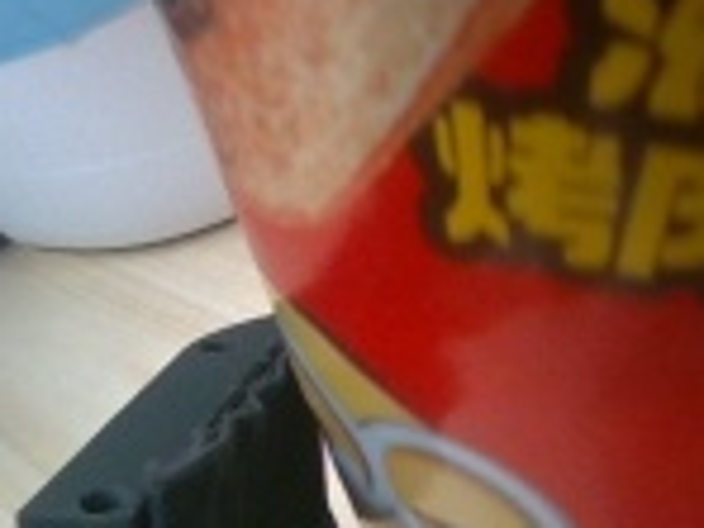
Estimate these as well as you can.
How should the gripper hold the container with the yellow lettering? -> Gently around its sides, without crushing it
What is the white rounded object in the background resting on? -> A light wooden surface
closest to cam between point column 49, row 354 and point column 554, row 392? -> Point column 554, row 392.
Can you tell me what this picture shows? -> A blurry close-up shows a red container with yellow Chinese characters beside a black gripper jaw, with a white and blue object behind on a light wooden surface.
